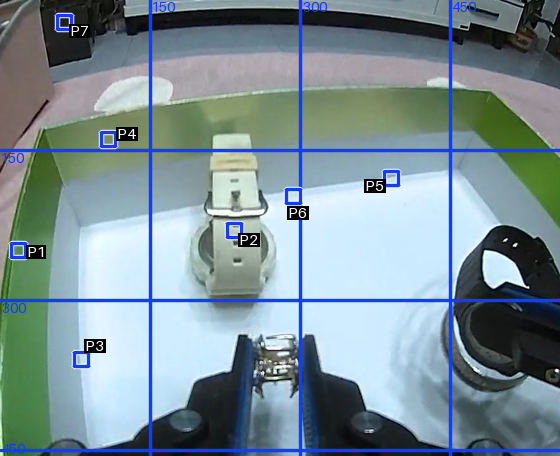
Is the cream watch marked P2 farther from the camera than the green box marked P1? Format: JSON {"result": true}
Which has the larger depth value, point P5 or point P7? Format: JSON {"result": "point P7"}
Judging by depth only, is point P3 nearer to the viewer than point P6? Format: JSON {"result": true}
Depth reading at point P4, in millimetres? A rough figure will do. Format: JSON {"result_mm": 177}
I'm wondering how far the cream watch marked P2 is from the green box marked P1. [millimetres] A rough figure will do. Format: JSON {"result_mm": 83}
